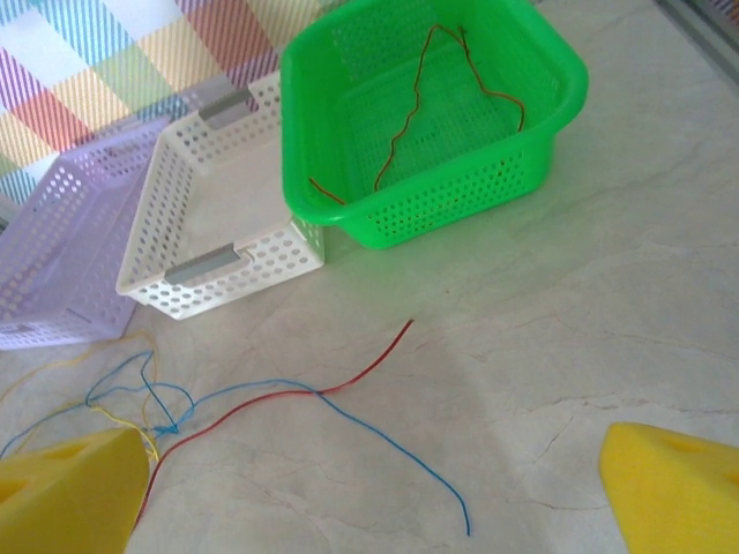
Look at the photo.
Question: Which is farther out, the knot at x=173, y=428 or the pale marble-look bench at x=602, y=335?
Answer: the knot

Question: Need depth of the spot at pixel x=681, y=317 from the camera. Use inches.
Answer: The depth is 12.2 in.

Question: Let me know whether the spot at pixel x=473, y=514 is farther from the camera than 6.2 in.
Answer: yes

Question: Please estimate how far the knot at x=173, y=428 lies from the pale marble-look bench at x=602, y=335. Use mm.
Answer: Somewhere around 386 mm.

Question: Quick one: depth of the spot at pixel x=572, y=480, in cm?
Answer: Roughly 28.4 cm.

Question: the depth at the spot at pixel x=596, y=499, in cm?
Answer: Depth: 27.4 cm.

